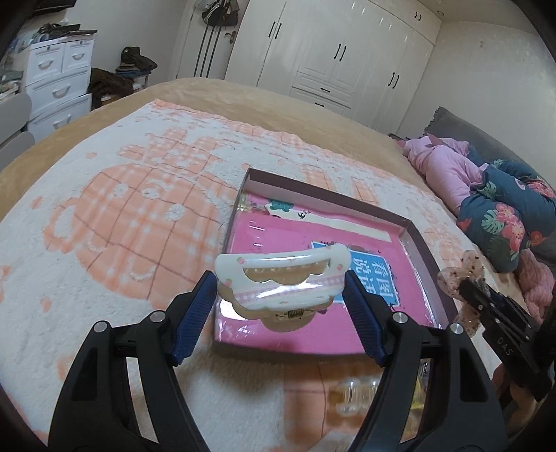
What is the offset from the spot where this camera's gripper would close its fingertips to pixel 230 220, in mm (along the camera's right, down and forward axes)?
(-44, -35, 68)

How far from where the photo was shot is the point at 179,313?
2.78 inches

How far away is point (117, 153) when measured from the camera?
270 millimetres

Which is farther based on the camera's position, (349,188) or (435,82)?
(435,82)

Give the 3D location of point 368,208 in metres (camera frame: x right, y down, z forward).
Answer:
(0.148, -0.021, 0.329)

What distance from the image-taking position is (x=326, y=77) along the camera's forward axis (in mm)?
2109

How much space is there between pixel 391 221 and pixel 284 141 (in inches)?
12.62

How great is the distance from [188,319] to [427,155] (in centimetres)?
118.2

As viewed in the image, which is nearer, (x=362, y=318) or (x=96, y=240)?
(x=362, y=318)

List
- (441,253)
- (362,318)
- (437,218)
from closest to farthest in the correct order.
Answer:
1. (362,318)
2. (441,253)
3. (437,218)

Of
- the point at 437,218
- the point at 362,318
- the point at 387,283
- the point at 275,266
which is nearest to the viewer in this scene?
the point at 362,318

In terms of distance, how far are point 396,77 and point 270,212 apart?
297.6 centimetres

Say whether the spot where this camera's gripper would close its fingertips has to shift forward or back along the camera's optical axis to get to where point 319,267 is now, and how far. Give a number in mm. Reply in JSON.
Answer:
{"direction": "back", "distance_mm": 20}

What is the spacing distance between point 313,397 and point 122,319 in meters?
0.164

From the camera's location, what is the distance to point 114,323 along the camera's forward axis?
11.7 centimetres

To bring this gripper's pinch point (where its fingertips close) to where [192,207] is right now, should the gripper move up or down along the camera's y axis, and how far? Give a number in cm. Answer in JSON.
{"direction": "up", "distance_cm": 5.2}

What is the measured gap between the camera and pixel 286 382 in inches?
5.23

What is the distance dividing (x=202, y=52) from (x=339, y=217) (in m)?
3.231

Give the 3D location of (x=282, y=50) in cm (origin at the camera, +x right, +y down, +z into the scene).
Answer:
(5.0, -196.6, 188.8)

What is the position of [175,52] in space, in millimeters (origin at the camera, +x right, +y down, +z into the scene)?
(-1493, -2455, 2113)

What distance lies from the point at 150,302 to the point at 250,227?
0.144 m

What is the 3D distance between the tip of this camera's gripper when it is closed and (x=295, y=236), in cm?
13.9

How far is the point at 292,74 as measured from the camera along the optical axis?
209.2 cm

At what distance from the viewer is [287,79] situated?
2136 mm

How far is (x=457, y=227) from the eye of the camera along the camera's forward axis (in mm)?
554

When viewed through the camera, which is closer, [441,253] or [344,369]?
[344,369]

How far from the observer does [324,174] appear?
43.2 cm
